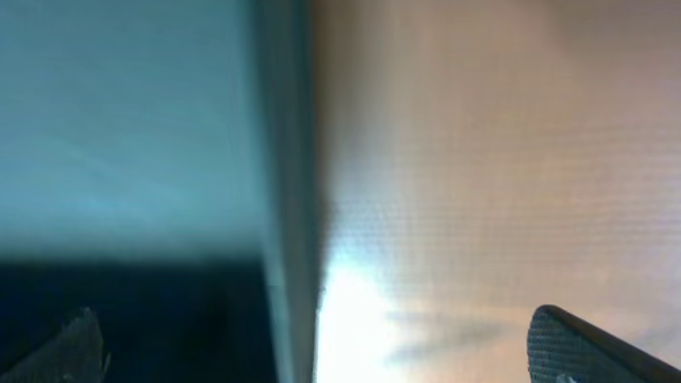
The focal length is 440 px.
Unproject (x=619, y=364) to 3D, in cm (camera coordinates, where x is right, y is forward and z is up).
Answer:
(4.3, 7.2, -2.7)

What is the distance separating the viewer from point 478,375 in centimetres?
22.8

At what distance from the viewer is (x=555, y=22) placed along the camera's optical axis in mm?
157

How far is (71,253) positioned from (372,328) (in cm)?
14.7

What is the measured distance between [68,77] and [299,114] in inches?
3.60

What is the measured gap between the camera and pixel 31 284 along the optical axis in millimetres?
203

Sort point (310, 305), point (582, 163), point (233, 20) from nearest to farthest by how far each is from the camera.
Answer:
point (233, 20), point (582, 163), point (310, 305)

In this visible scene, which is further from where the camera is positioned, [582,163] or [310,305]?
[310,305]

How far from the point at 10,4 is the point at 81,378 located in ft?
0.465

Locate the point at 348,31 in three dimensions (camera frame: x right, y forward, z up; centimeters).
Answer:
(0.3, 15.7, 5.8)

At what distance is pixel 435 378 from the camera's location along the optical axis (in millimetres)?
229

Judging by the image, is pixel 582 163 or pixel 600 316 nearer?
pixel 582 163

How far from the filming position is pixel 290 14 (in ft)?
0.487

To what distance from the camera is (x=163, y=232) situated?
19.0 centimetres

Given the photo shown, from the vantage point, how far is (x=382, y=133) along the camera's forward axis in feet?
0.569

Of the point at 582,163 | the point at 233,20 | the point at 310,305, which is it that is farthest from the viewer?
the point at 310,305

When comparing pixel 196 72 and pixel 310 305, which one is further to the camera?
pixel 310 305

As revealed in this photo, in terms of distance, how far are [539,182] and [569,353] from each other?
11.1cm

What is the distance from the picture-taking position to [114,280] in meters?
0.202

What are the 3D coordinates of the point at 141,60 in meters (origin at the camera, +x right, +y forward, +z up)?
(-0.075, 0.159, 0.049)

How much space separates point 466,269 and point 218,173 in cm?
11.6

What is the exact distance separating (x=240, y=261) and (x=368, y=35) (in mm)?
111

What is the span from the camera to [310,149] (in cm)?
17.4
